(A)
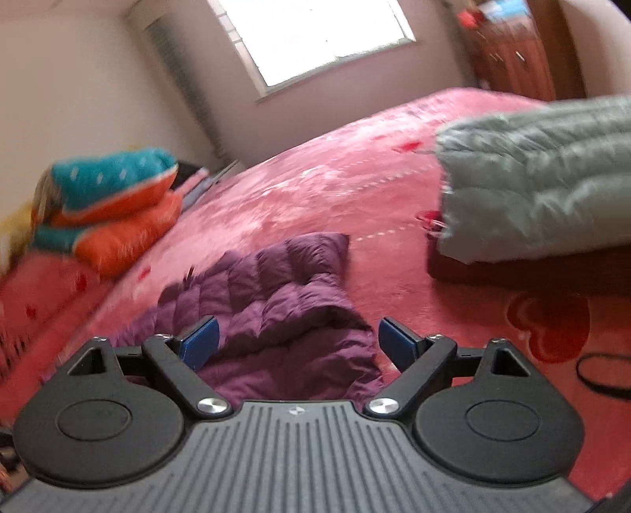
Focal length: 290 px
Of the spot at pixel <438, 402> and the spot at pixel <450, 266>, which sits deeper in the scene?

The spot at pixel <450, 266>

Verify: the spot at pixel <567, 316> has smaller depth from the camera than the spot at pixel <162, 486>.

Nope

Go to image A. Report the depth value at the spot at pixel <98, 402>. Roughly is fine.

5 cm

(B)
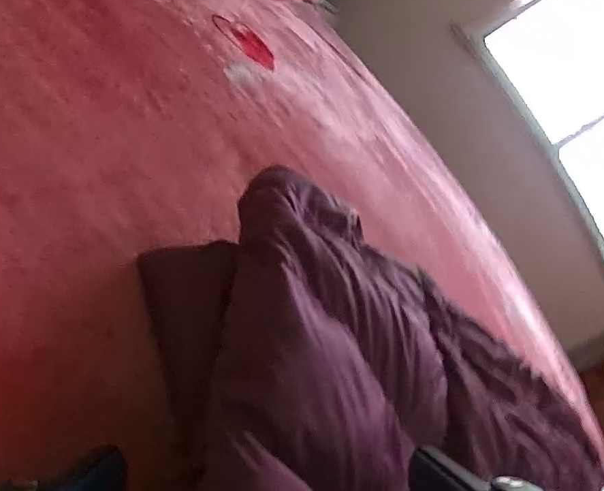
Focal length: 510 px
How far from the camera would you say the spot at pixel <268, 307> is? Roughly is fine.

15 cm

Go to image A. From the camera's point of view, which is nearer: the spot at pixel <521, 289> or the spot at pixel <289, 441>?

The spot at pixel <289, 441>

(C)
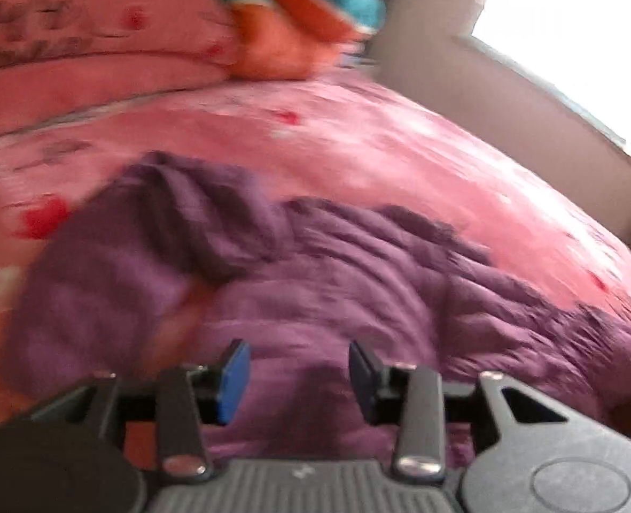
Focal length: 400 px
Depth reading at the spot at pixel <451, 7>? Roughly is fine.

208 cm

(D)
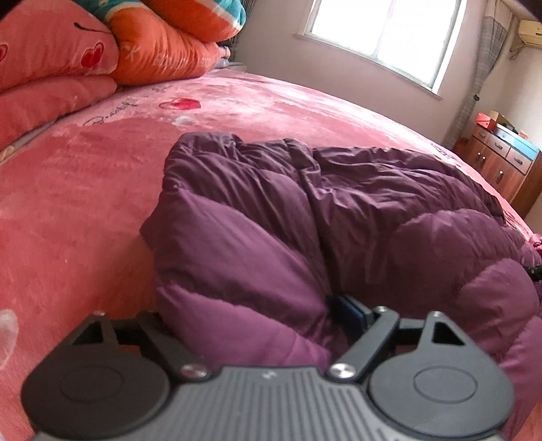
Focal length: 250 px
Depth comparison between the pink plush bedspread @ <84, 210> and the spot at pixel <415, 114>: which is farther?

The spot at pixel <415, 114>

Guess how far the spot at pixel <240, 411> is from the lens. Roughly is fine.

5 cm

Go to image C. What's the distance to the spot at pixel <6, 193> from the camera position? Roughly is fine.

35 cm

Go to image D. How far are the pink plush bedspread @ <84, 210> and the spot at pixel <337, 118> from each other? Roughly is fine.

65 cm

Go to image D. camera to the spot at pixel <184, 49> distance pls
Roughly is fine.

50 cm

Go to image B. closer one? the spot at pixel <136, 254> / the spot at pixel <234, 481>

The spot at pixel <234, 481>

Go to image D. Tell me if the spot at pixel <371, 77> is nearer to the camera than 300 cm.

Yep

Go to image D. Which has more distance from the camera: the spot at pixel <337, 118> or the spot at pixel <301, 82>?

The spot at pixel <301, 82>

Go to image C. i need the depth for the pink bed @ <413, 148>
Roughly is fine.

95 cm

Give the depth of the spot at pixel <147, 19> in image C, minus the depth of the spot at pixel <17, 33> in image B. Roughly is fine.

28 cm

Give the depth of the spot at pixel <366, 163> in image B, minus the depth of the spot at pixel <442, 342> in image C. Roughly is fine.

14 cm

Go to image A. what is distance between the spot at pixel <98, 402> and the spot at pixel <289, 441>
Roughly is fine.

5 cm

